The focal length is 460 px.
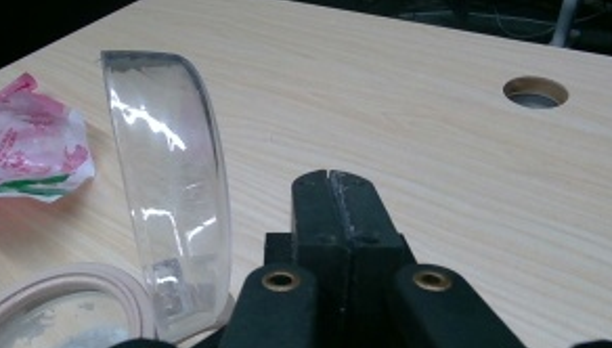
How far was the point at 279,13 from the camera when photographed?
566 millimetres

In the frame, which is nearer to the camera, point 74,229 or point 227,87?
point 74,229

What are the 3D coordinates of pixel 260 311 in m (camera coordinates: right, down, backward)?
(-0.007, 0.020, -0.065)

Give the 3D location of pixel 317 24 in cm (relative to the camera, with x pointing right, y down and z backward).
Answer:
(1.3, -17.3, -53.0)

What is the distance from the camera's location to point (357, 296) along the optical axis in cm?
8.0

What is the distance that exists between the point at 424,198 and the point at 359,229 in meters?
0.238

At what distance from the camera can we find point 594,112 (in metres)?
0.361

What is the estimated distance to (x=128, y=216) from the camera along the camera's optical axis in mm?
326

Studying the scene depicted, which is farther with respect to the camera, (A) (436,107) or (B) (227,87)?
(B) (227,87)

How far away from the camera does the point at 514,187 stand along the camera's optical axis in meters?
0.311

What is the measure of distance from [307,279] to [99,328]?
14.5 cm

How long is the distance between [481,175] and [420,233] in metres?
0.071

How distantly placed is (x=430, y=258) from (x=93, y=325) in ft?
0.612

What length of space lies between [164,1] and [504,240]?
1.850 feet

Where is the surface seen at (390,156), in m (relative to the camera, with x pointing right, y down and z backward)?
(0.064, -0.013, -0.346)

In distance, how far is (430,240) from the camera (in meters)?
0.285

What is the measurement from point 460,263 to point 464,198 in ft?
0.179

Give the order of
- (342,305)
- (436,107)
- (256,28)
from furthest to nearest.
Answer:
1. (256,28)
2. (436,107)
3. (342,305)

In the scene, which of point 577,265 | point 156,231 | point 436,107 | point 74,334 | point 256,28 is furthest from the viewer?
point 256,28

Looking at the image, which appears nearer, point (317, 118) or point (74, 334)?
point (74, 334)

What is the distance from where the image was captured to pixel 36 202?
0.348 meters

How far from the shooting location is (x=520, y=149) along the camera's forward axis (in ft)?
1.106

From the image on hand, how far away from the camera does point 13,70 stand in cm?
53.4
